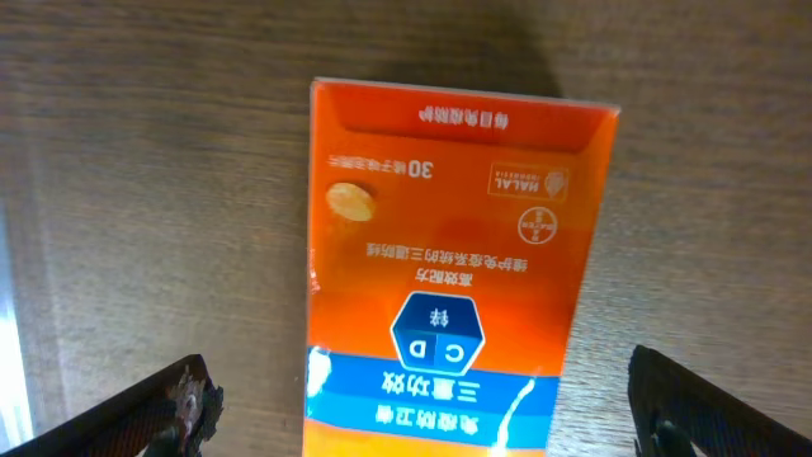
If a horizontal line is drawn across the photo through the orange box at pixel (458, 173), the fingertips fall below it.
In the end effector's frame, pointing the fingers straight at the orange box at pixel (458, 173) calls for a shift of 1 centimeter to the right and 4 centimeters up.
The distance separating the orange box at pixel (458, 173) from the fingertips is 5 centimeters.
